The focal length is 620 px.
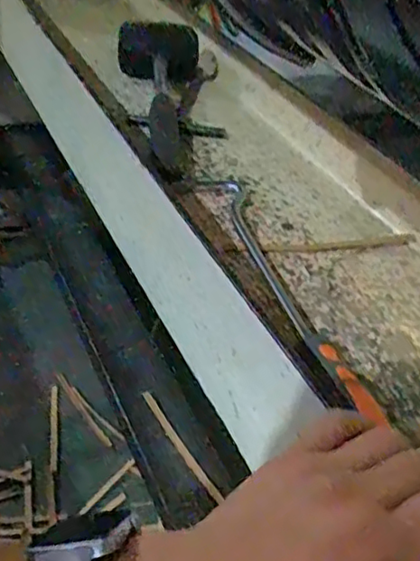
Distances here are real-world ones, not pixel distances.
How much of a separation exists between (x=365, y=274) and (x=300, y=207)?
10.5cm

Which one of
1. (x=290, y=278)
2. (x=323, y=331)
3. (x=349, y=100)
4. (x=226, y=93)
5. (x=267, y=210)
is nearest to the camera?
(x=323, y=331)

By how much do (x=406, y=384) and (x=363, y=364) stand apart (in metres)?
0.029

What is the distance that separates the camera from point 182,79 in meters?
0.747

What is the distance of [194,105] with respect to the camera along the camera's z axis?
726mm

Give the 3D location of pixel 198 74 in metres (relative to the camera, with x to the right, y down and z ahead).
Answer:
(-0.014, -0.254, 0.769)

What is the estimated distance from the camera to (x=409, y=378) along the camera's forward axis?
0.406 m

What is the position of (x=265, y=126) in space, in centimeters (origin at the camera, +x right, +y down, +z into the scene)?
(6.6, -18.3, 74.5)

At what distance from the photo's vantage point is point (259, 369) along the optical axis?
433mm

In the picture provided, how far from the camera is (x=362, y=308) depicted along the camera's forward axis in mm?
465

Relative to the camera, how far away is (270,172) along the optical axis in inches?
24.76

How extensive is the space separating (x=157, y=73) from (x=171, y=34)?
5.1cm

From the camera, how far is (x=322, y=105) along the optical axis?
2.240 feet

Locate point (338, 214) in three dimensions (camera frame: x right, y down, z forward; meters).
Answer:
(0.115, -0.059, 0.561)

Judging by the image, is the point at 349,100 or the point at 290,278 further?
the point at 349,100

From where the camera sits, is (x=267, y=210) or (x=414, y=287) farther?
(x=267, y=210)

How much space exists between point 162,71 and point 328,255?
361 millimetres

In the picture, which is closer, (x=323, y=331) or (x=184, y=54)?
(x=323, y=331)

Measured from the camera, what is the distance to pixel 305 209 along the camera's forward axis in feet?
1.864

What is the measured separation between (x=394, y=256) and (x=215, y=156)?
20.9cm

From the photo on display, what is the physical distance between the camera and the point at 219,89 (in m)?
0.785

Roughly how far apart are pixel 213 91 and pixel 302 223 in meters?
0.305

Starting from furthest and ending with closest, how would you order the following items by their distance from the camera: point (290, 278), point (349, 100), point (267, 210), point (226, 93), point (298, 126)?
point (226, 93), point (298, 126), point (349, 100), point (267, 210), point (290, 278)
